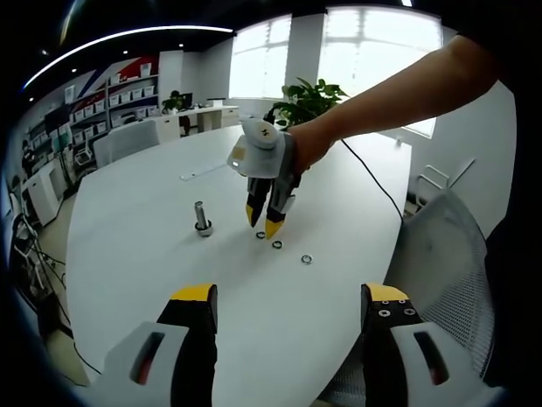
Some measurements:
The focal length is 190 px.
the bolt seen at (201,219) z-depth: 320 millimeters
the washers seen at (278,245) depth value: 329 millimeters
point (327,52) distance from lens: 2052 millimeters
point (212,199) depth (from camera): 448 millimeters
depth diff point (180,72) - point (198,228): 3081 millimeters
